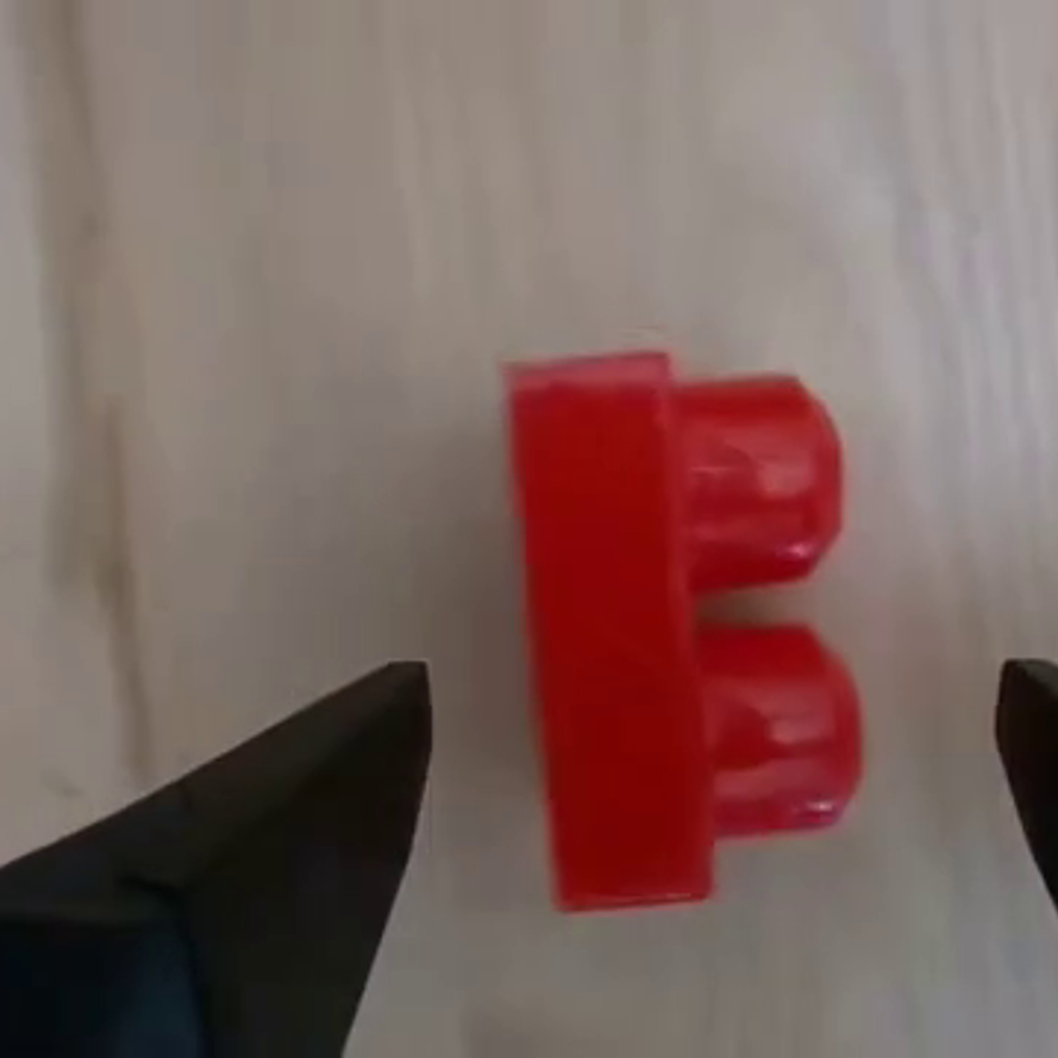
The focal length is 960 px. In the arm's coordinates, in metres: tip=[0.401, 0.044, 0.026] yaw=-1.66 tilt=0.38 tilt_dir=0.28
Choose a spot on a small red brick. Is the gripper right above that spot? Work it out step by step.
Small red brick: pixel (677, 627)
Spot straight below the gripper: (722, 695)
Offset right in the image ≈ -0.005 m
Offset up in the image ≈ 0.009 m
Image right, in the arm's axes = (cos(yaw), sin(yaw)) = (cos(-1.66), sin(-1.66)) = (-0.089, -0.996)
Image up, in the arm's axes = (-sin(yaw), cos(yaw)) = (0.996, -0.089)
Move = offset right × image right + offset up × image up = -0.005 × (-0.089, -0.996) + 0.009 × (0.996, -0.089) = (0.009, 0.004) m
New position = tip + move = (0.401, 0.044) + (0.009, 0.004) = (0.410, 0.048) m
Length of the move = √(0.009² + 0.004²) = 0.010 m
Lined up (within 0.02 m)? 0.010 < 0.02, so yes
